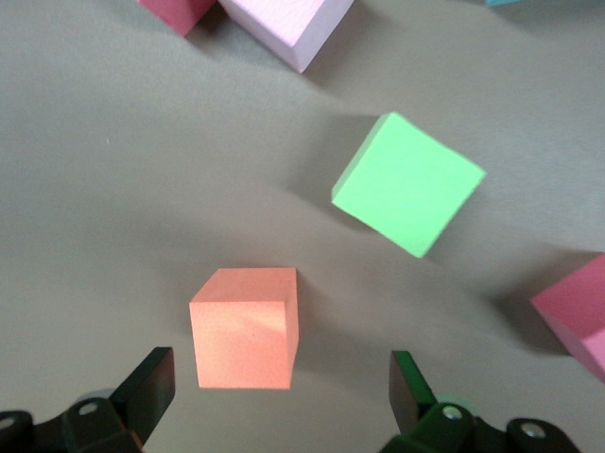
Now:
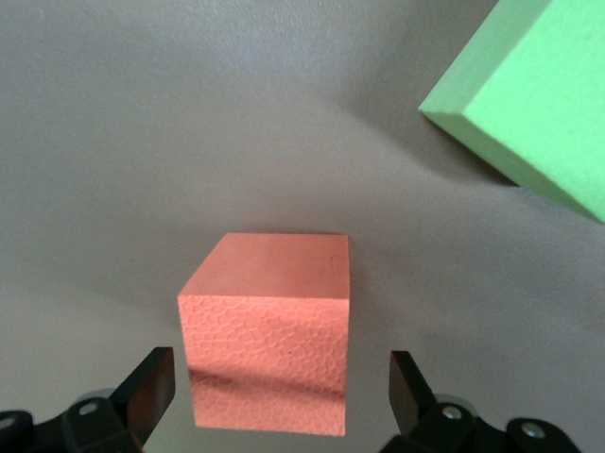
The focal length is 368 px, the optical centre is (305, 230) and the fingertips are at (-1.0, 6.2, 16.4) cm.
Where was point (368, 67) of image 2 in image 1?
[300, 166]
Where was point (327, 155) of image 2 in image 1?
[280, 218]
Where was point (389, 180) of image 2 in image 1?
[319, 233]
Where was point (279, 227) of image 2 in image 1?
[251, 264]
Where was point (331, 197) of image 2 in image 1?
[283, 244]
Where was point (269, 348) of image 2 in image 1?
[242, 332]
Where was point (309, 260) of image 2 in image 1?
[267, 282]
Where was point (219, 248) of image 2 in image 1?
[213, 277]
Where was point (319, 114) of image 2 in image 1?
[274, 193]
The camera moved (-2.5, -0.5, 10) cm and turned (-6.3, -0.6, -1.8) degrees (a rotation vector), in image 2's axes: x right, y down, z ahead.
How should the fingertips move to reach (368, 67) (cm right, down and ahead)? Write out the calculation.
Same point in image 1: (300, 166)
Lens distortion: small
Without the rotation = (300, 166) rotated by (6.3, 0.6, 1.8) degrees = (306, 123)
Parallax in x = 306 - 368 = -62 px
Pixels from centre = 306 - 305 = 1 px
Depth = (focal length * move right - pixels from centre * move ahead) / parallax = (368 * (-2.5) - 1 * 10) / (-62) = (-920 - 10) / (-62) = -930 / (-62) = 15.0 cm
Right of the camera = (x - centre x) * depth / focal length = (368 - 305) * 15.0 / 368 = 2.6 cm
Down from the camera = (y - centre y) * depth / focal length = (67 - 230) * 15.0 / 368 = -6.6 cm
From the fingertips = (right, down, depth) - fingertips = (2.6, -6.6, 15.0) - (-1.0, 6.2, 16.4) = (3.6, -12.8, -1.4) cm
Between the fingers? no
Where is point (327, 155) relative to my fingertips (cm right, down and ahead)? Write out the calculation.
Same point in image 1: (280, 218)
Lens distortion: small
Without the rotation = (280, 218) rotated by (6.3, 0.6, 1.8) degrees = (285, 176)
Parallax in x = 285 - 327 = -42 px
Pixels from centre = 285 - 305 = -20 px
Depth = (focal length * move right - pixels from centre * move ahead) / parallax = (368 * (-2.5) - (-20) * 10) / (-42) = (-920 - (-200)) / (-42) = -720 / (-42) = 17.1 cm
Right of the camera = (x - centre x) * depth / focal length = (327 - 305) * 17.1 / 368 = 1.0 cm
Down from the camera = (y - centre y) * depth / focal length = (155 - 230) * 17.1 / 368 = -3.5 cm
From the fingertips = (right, down, depth) - fingertips = (1.0, -3.5, 17.1) - (-1.0, 6.2, 16.4) = (2.0, -9.7, 0.7) cm
Between the fingers? no
